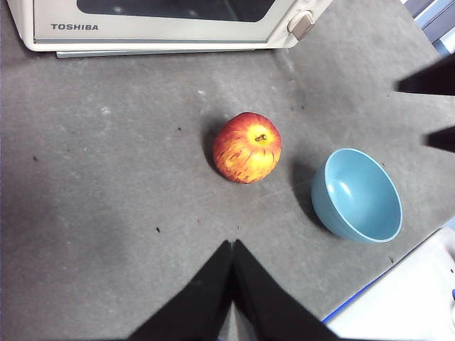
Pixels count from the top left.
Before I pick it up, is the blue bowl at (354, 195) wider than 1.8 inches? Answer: yes
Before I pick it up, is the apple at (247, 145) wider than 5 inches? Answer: no
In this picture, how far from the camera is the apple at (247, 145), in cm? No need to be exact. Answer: about 33 centimetres
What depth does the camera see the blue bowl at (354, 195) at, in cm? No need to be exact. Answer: about 44 centimetres
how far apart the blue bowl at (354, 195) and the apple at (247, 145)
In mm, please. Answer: about 197 millimetres
